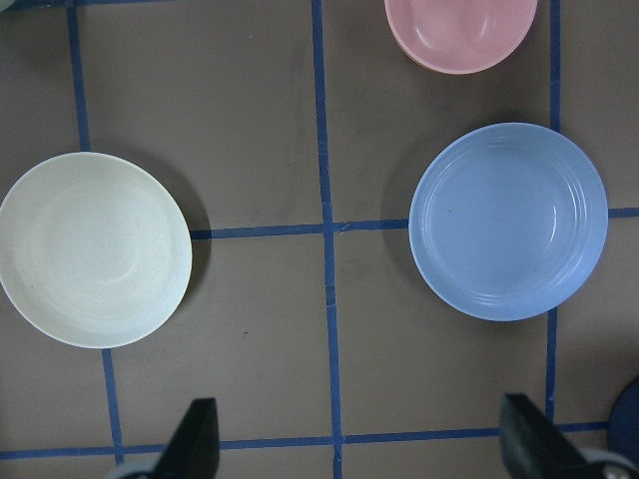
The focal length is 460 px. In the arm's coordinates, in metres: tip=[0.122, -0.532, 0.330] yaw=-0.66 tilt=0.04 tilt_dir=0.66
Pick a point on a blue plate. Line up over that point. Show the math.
Blue plate: at (508, 221)
Where the gripper would land: (332, 274)
Error right in the picture ≈ 0.185 m
Error up in the picture ≈ 0.052 m
Picture right, in the arm's axes = (cos(yaw), sin(yaw)) = (cos(-0.66), sin(-0.66)) = (0.790, -0.613)
Picture up, in the arm's axes = (-sin(yaw), cos(yaw)) = (0.613, 0.790)
Move = error right · picture right + error up · picture up = 0.185 · (0.790, -0.613) + 0.052 · (0.613, 0.790) = (0.178, -0.072) m
Goal = tip + move = (0.122, -0.532) + (0.178, -0.072) = (0.300, -0.604) m
Length of the move = √(0.178² + (-0.072)²) = 0.192 m
Lined up already (within 0.02 m)? 0.192 ≥ 0.02, so no
